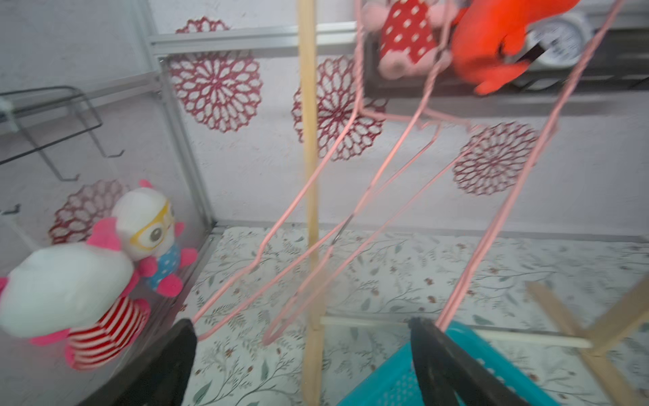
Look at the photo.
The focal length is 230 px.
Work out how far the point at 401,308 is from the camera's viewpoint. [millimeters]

419 millimeters

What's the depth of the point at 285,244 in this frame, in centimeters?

56.7 centimeters

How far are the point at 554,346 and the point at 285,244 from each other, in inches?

20.0 inches

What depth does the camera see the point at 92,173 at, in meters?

0.354 meters

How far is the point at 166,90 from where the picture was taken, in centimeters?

48.2 centimeters

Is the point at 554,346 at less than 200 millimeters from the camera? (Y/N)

N

